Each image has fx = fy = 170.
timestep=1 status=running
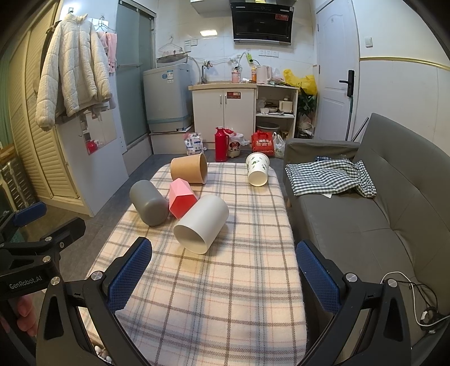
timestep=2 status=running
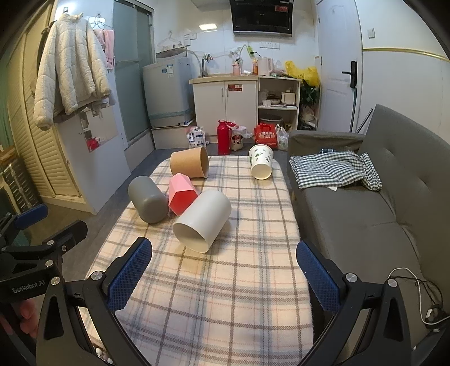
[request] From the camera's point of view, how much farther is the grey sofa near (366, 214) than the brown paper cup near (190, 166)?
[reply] Estimated 14.3 centimeters.
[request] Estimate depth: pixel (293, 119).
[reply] Around 190.1 centimeters.
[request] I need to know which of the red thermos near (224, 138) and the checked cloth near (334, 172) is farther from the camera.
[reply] Looks like the red thermos.
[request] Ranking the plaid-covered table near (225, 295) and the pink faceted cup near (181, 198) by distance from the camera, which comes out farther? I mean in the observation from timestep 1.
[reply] The pink faceted cup, I'd say.
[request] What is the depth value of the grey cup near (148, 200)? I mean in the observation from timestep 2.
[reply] Approximately 31.4 centimeters.
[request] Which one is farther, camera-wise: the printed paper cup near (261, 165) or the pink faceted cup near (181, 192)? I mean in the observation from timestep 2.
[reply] The printed paper cup, it's more distant.
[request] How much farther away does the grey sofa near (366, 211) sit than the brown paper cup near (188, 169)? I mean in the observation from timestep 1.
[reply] Around 19.2 centimeters deeper.
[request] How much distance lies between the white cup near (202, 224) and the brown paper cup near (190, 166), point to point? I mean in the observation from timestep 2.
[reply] Estimated: 20.8 centimeters.
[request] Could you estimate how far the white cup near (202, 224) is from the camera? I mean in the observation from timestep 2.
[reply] Its depth is about 26.2 centimeters.
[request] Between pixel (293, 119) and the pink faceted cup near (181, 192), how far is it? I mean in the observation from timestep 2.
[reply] Looks like 201.5 centimeters.
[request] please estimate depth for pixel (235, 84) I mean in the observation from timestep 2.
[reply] That's 161.9 centimeters.
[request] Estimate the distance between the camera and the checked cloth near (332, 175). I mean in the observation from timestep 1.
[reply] Maybe 82.4 centimeters.
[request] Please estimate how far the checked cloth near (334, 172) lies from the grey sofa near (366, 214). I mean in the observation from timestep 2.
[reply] About 28.8 centimeters, straight-line.
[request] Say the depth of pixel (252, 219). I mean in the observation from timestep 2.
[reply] The depth is 34.7 centimeters.
